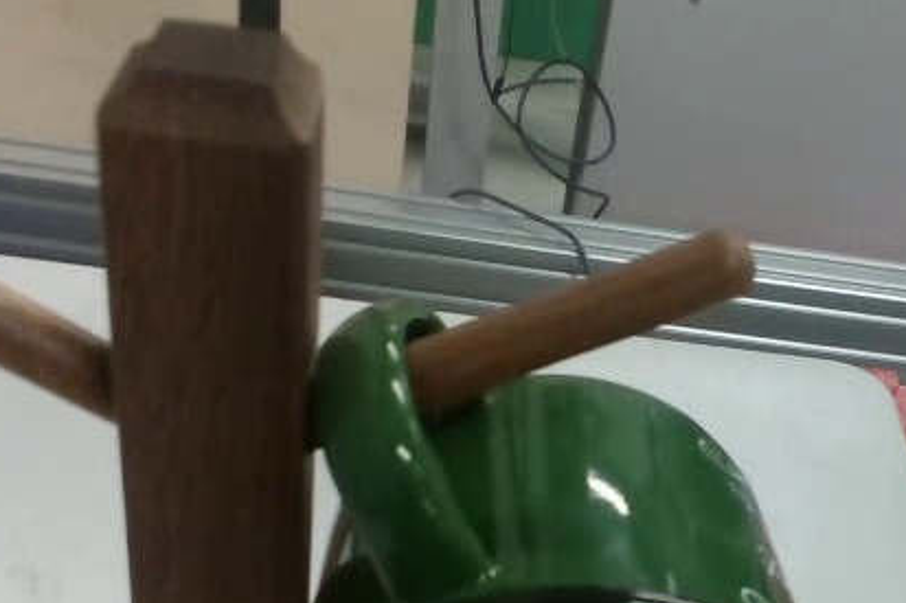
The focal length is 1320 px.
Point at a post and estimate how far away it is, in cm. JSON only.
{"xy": [211, 110], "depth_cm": 14.5}
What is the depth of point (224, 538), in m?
0.178
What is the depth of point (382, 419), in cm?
16.7
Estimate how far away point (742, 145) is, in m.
1.093
